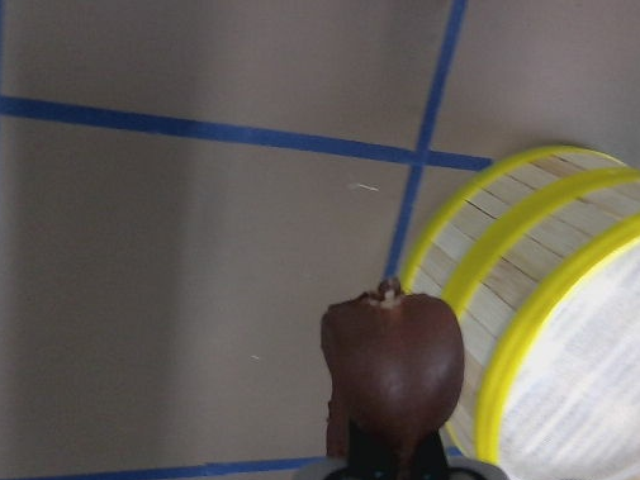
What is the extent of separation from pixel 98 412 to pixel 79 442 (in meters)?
0.024

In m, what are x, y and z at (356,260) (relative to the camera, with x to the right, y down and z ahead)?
(0.024, 0.013, 0.387)

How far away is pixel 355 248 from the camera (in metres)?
0.383

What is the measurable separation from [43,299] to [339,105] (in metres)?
0.202

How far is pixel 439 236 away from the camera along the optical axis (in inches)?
14.90

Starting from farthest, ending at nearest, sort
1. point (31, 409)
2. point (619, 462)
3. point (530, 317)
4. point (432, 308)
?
1. point (619, 462)
2. point (31, 409)
3. point (530, 317)
4. point (432, 308)

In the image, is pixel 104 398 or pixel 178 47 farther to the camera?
pixel 104 398

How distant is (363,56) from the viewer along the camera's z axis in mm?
337

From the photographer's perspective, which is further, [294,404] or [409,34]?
[294,404]

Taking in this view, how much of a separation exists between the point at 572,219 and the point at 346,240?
0.138 meters

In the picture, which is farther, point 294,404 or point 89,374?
point 294,404

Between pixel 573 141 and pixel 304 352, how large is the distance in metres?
0.237

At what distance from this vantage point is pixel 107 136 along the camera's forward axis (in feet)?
1.036

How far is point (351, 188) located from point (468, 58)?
0.353 ft

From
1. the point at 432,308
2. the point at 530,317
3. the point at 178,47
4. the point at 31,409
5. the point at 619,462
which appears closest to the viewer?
the point at 432,308

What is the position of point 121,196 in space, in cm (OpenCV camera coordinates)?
(-11.0, -2.4, 33.0)

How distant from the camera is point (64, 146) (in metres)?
0.312

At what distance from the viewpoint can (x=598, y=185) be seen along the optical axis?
328mm

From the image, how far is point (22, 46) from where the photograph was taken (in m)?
0.289

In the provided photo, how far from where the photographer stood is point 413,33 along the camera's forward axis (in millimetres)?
340

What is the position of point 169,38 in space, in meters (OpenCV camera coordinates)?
(-0.078, -0.105, 0.306)

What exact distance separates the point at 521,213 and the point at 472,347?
82mm

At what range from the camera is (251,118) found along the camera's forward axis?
1.093 ft
